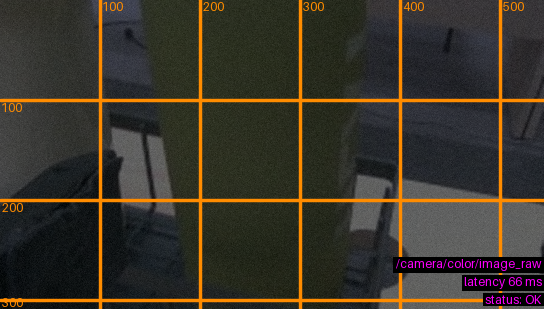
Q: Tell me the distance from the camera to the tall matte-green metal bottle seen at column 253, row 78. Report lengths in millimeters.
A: 139 millimetres
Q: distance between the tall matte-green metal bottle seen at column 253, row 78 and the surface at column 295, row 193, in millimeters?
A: 43 millimetres
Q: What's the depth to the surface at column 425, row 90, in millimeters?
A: 1824 millimetres
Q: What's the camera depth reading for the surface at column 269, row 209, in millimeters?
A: 167 millimetres
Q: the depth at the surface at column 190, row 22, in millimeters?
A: 135 millimetres
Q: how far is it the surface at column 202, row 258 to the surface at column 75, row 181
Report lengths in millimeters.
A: 113 millimetres
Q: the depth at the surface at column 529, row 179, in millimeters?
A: 1420 millimetres
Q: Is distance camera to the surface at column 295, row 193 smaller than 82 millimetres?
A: no
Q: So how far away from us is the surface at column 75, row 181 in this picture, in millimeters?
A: 83 millimetres
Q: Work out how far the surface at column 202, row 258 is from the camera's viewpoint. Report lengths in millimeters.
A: 191 millimetres
